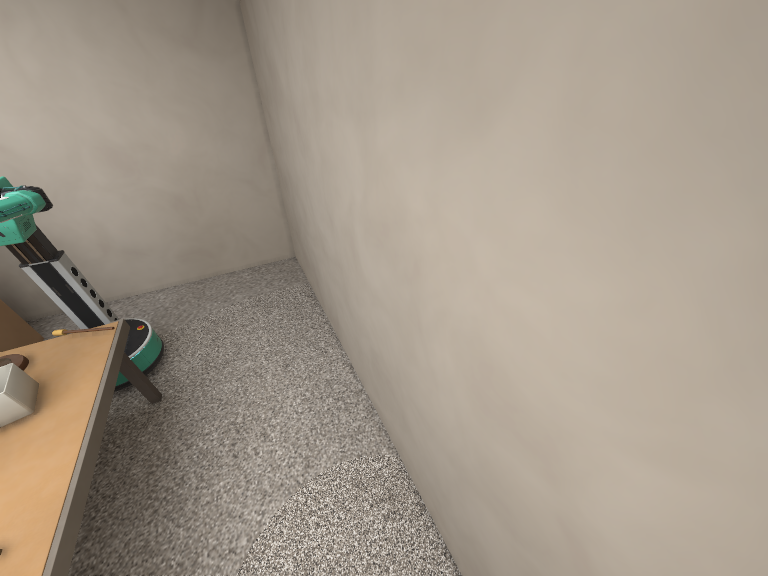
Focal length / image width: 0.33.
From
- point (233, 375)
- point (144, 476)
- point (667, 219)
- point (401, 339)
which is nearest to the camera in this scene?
point (667, 219)

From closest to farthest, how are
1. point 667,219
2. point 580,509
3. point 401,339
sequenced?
point 667,219
point 580,509
point 401,339

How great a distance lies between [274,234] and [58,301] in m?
1.85

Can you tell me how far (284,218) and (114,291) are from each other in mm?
1869

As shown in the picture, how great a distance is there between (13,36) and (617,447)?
3.62 metres

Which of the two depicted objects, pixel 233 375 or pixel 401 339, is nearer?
pixel 401 339

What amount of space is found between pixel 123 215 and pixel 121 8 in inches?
60.42

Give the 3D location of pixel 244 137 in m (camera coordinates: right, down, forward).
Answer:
(-1.338, -1.444, 2.657)

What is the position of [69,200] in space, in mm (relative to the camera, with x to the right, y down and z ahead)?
(-2650, -737, 2334)

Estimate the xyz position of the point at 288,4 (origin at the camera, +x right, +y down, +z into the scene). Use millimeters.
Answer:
(-426, -1265, 1236)

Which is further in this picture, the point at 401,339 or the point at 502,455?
the point at 401,339

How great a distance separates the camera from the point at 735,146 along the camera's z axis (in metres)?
0.27

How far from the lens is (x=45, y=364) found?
1.44 m

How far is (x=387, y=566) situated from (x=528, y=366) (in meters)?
1.48

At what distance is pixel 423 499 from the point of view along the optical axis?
1.57 metres

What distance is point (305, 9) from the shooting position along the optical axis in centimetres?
108.7

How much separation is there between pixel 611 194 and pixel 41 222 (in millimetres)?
3761

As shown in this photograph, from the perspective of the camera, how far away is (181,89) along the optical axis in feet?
7.48

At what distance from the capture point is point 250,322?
8.795ft

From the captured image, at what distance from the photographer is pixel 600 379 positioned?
1.499 ft

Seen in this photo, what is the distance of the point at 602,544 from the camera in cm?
54.9

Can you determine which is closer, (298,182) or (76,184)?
(298,182)

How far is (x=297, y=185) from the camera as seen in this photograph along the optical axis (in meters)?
2.20
